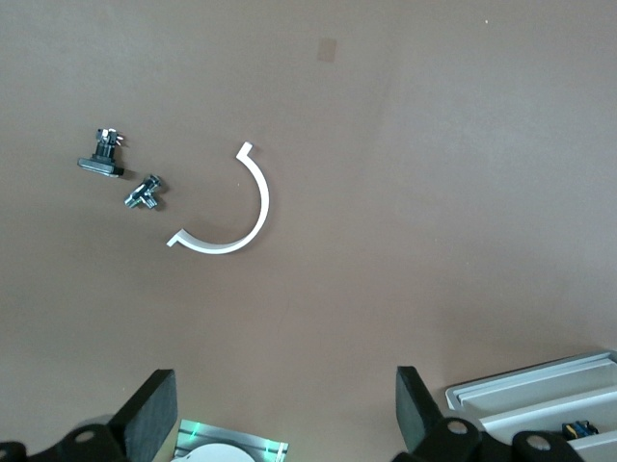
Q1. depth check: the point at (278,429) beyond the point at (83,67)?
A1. yep

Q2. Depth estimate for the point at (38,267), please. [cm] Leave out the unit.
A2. 59.1

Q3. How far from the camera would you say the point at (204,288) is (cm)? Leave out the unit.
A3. 59.4

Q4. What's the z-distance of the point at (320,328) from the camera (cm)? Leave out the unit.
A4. 60.7

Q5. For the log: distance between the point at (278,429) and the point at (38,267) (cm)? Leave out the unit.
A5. 48.2

